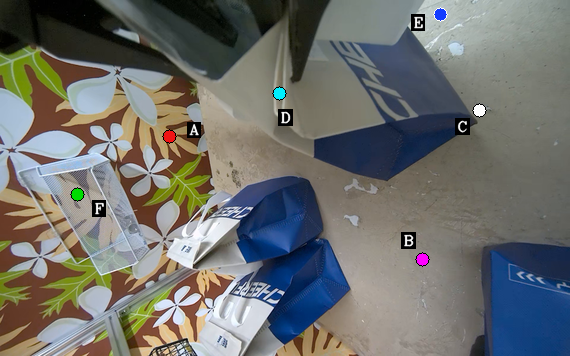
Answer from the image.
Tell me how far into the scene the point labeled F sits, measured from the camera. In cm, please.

52.5

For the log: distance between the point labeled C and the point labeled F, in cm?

83.8

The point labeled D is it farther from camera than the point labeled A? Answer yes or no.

No.

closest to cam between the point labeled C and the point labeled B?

point labeled C

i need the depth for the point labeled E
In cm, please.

23.6

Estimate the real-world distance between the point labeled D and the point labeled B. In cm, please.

35.9

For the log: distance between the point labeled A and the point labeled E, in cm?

72.2

